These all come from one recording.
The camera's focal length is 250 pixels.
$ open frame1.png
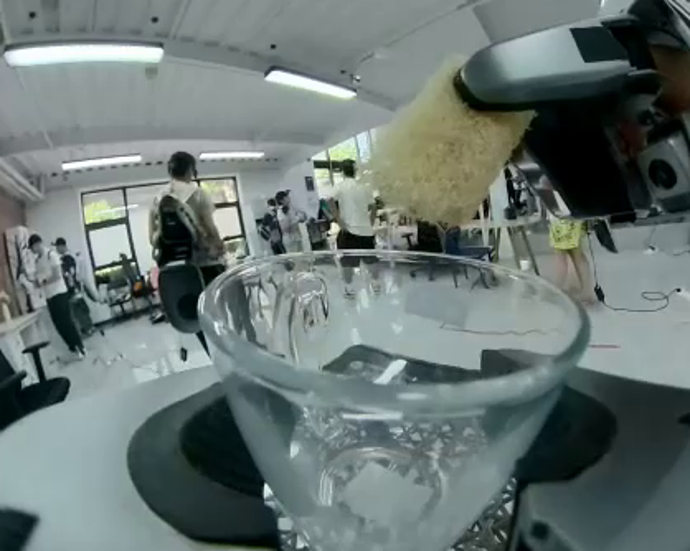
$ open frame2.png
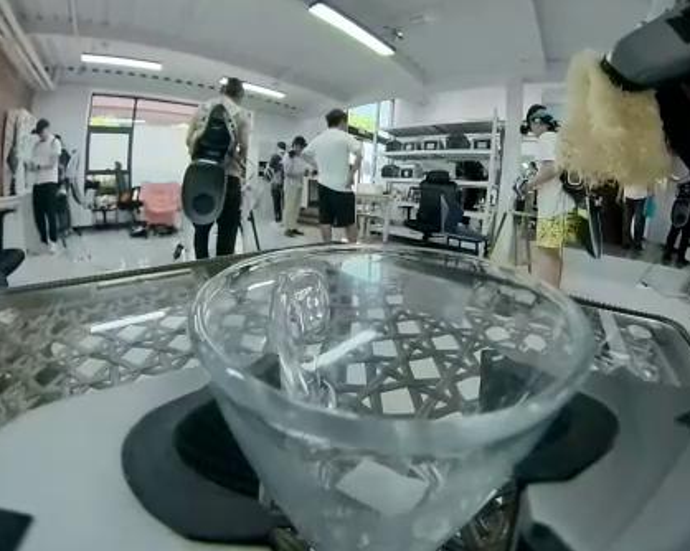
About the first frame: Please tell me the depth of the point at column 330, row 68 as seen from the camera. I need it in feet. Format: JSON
{"estimate_ft": 7.8}
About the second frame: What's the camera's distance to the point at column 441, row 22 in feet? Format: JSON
{"estimate_ft": 5.8}
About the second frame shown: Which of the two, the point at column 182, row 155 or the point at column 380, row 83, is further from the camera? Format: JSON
{"estimate": "point at column 182, row 155"}
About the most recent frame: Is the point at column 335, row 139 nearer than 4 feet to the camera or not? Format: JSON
{"estimate": false}
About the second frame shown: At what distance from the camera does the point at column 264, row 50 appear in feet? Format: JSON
{"estimate_ft": 8.7}
